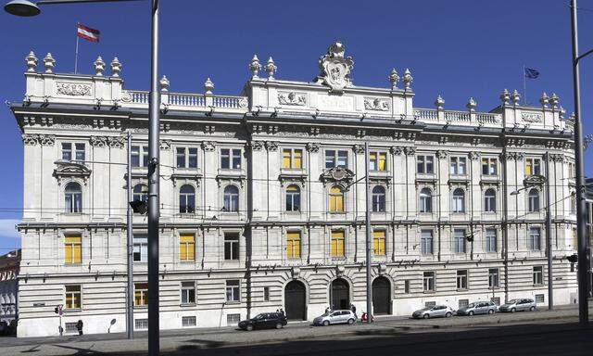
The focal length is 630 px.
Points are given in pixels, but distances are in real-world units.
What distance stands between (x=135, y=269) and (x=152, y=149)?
118 feet

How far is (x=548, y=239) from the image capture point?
51969mm

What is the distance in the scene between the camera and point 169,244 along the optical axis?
169ft

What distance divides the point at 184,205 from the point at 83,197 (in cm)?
793

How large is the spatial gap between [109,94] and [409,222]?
91.7ft

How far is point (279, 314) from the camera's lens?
4881cm

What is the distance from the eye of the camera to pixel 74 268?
49.0 meters

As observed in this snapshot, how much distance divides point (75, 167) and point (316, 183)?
19.8 metres

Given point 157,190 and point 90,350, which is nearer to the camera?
point 157,190

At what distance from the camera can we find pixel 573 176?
67.0 m

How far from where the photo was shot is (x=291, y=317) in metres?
53.8

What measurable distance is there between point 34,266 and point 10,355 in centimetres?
1994

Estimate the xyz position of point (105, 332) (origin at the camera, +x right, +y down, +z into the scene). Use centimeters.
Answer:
(-1474, 1189, 4891)

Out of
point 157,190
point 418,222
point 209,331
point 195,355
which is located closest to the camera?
point 157,190

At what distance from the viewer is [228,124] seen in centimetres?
5372

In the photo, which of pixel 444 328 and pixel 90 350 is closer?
pixel 90 350

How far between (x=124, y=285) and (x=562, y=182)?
143 feet

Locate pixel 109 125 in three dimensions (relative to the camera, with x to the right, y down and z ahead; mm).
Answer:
(-14929, -4186, 50750)

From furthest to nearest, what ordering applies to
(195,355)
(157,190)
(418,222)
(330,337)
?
(418,222) → (330,337) → (195,355) → (157,190)

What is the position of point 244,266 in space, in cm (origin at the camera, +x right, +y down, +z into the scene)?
(-438, 740, 5309)

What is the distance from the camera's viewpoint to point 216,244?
52.6 meters

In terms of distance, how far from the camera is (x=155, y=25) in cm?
1689

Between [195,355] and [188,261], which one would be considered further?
[188,261]
